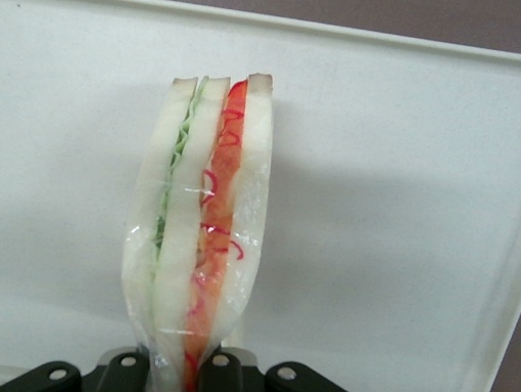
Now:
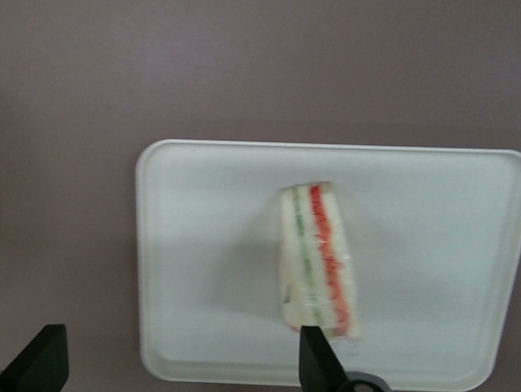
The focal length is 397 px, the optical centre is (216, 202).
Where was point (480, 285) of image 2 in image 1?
[478, 289]
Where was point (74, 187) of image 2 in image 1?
out of view
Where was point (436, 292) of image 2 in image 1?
[409, 295]
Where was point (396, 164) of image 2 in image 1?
[369, 70]
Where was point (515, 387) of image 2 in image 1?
out of view
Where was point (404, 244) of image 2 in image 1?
[367, 211]
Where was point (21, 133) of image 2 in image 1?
out of view
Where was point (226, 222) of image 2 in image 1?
[75, 144]
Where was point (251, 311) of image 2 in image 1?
[114, 299]
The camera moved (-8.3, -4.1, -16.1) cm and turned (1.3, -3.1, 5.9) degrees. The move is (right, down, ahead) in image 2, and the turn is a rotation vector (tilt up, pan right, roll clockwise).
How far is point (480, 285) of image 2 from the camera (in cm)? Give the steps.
In image 1: (478, 289)
Lens distortion: small
Without the rotation = (478, 289) rotated by (-1.3, 3.1, -5.9) degrees = (520, 272)
Parallax in x = 520 − 480 = 40 px
Pixels from centre = 520 − 216 = 304 px
Depth = (focal length × move right − pixels from centre × move ahead) / parallax = (397 × (-8.3) − 304 × (-16.1)) / 40 = (-3295.1 − (-4894.4)) / 40 = 1599.3 / 40 = 40.0 cm
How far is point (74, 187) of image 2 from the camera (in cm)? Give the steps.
In image 1: out of view, so can't triangulate
Estimated depth ≈ 39.8 cm
